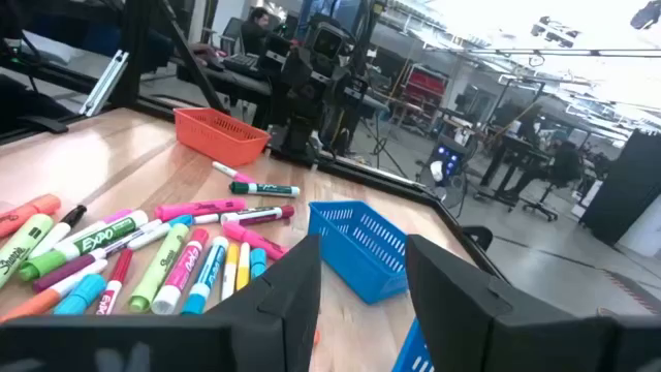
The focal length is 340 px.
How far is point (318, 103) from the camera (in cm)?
68.6
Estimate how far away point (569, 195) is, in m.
4.558
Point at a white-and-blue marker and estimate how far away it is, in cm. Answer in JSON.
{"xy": [193, 306], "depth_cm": 27.6}
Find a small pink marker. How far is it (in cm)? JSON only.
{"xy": [240, 177], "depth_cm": 56.3}
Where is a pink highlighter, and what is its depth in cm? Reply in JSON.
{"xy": [168, 211], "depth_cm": 38.8}
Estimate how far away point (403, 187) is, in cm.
83.7
